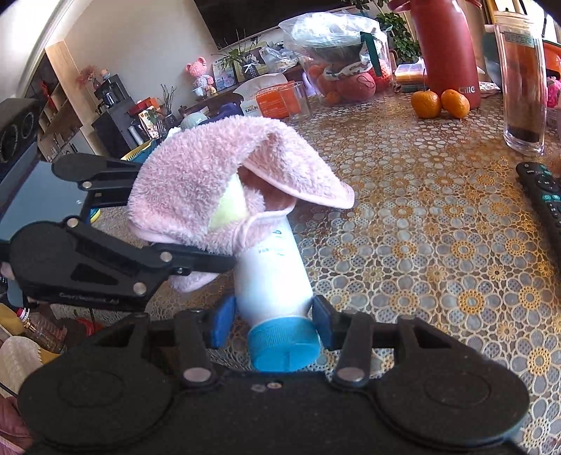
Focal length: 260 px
Checking the point at (353, 226) against the blue ribbed cap at (284, 345), the farther from the camera turns out to be the point at (353, 226).
Of the point at (202, 35) and the point at (176, 101), the camera is farther from the point at (176, 101).
The point at (372, 322) appears at a camera distance of 0.09m.
The range from the camera to the point at (162, 229) is 0.14m.
Comparing the point at (443, 134) and the point at (138, 258), the more distant object is the point at (443, 134).
The blue ribbed cap at (284, 345) and the point at (443, 134) are 0.34m apart.
